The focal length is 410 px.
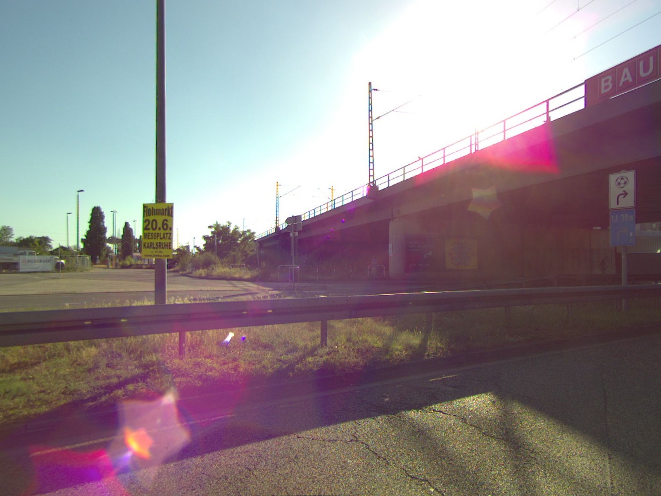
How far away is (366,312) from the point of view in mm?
5772

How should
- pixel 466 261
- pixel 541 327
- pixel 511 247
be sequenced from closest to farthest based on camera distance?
1. pixel 541 327
2. pixel 466 261
3. pixel 511 247

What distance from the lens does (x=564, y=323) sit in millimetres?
7837

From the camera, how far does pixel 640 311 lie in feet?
31.8

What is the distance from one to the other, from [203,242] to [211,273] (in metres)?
23.5

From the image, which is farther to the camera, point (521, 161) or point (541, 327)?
point (521, 161)

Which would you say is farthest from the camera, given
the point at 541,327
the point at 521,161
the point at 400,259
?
the point at 400,259

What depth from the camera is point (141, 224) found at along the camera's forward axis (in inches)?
263

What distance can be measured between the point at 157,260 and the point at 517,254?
37802mm

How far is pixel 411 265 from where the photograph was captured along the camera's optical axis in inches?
1306

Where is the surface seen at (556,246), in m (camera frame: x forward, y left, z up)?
(40.98, -22.07, 0.09)

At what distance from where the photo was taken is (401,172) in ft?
93.9

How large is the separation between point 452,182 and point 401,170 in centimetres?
375

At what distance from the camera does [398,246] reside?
32.8m

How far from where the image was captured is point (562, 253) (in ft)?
136

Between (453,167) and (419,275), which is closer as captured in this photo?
(453,167)

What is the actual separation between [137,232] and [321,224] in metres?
47.6

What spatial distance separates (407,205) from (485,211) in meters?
6.25

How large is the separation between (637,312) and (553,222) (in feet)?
119

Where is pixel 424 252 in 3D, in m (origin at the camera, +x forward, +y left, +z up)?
(33.83, -7.71, -0.35)

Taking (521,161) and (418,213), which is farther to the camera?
(418,213)

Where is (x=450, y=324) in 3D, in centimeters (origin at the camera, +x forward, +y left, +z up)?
(749, -218, -134)

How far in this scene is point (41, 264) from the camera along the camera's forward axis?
1801 inches
